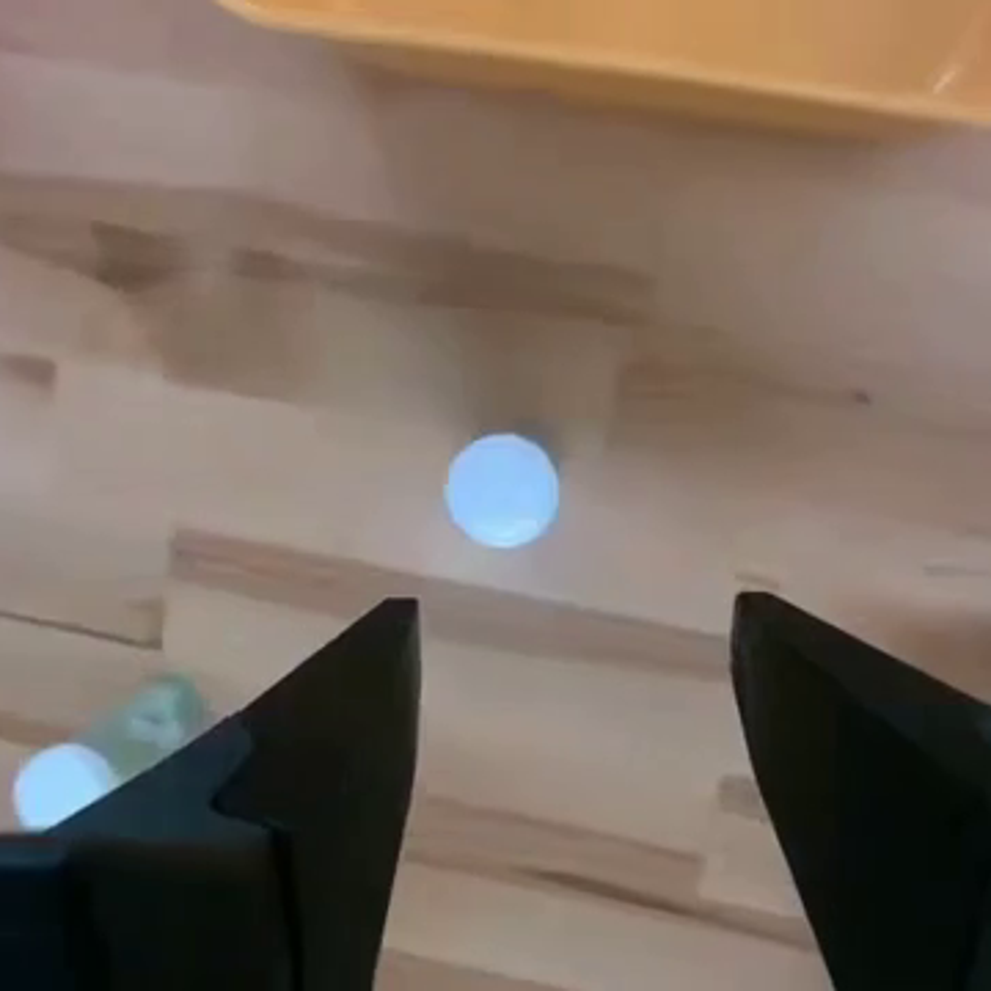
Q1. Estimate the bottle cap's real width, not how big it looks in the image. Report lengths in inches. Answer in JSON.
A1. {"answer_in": 1.0}

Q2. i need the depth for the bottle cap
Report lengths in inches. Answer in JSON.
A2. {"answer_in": 8.2}

